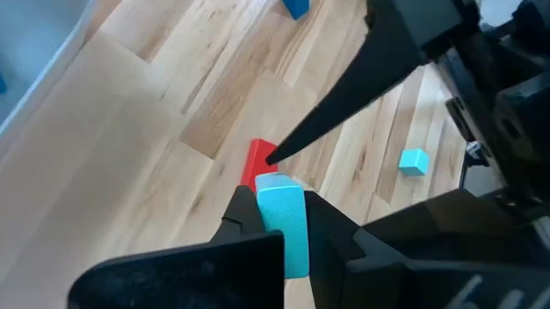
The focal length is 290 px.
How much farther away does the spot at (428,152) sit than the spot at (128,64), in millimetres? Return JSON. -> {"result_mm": 243}
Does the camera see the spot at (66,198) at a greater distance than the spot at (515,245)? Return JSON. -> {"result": true}
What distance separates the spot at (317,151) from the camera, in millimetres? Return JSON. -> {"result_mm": 342}
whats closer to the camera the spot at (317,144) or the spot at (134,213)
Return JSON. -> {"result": "spot at (134,213)"}
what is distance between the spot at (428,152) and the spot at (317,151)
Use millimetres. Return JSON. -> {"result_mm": 250}
